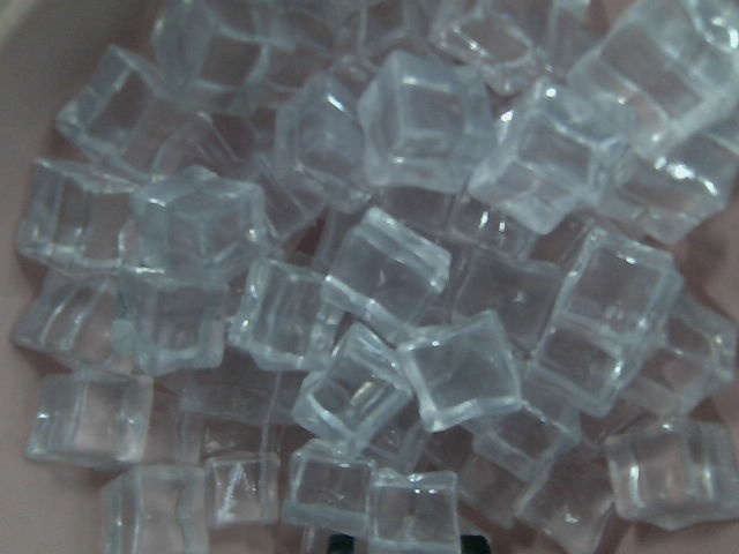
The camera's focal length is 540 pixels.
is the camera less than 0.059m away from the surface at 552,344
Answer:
no
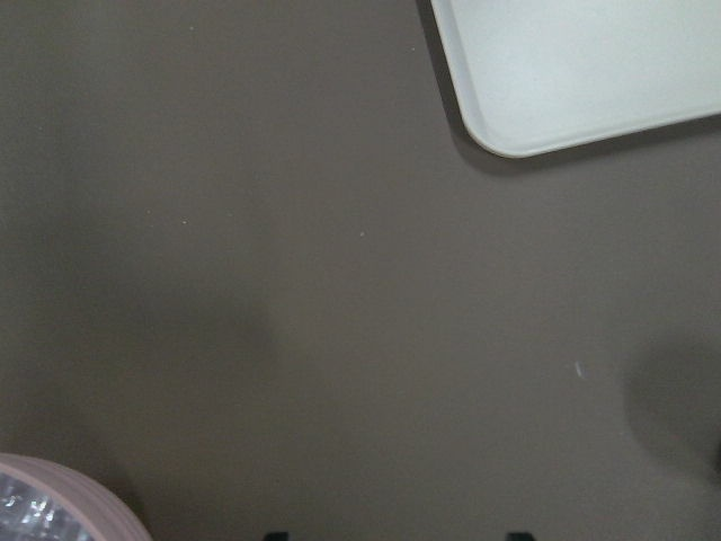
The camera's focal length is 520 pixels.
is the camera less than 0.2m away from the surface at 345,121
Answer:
no
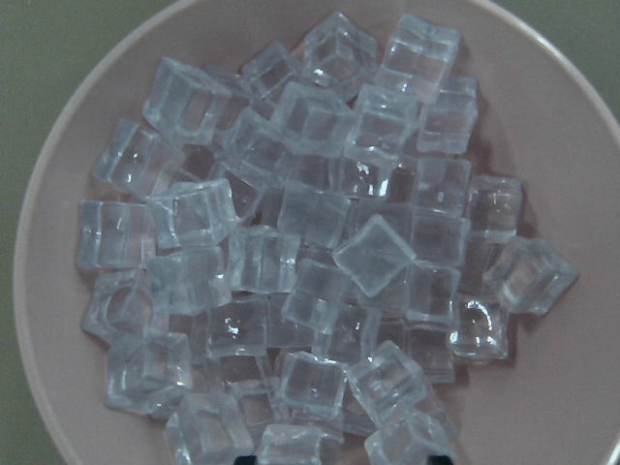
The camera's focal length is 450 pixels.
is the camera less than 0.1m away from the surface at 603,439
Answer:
no
